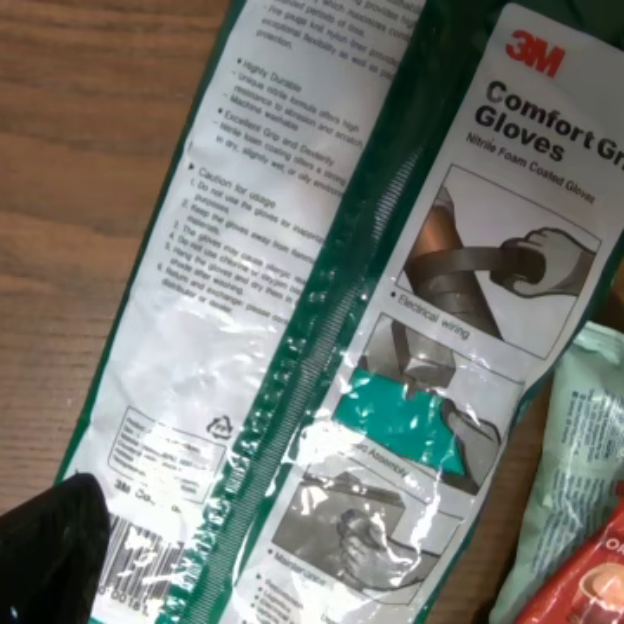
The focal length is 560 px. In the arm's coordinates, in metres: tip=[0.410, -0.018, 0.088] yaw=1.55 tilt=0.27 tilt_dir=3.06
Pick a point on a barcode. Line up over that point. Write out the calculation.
Barcode: at (144, 557)
Where the gripper would land: (376, 382)
Gap right in the picture ~ -0.078 m
Gap up in the picture ~ -0.063 m
Picture right, in the arm's axes = (cos(yaw), sin(yaw)) = (cos(1.55), sin(1.55)) = (0.021, 1.000)
Picture up, in the arm's axes = (-sin(yaw), cos(yaw)) = (-1.000, 0.021)
Move = gap right * picture right + gap up * picture up = -0.078 * (0.021, 1.000) + (-0.063) * (-1.000, 0.021) = (0.061, -0.079) m
Target = tip + move = (0.410, -0.018) + (0.061, -0.079) = (0.471, -0.097) m
Distance to move = sqrt(0.061**2 + (-0.079)**2) = 0.100 m
Lined up before the move (within 0.02 m)? 0.100 >= 0.02, so no
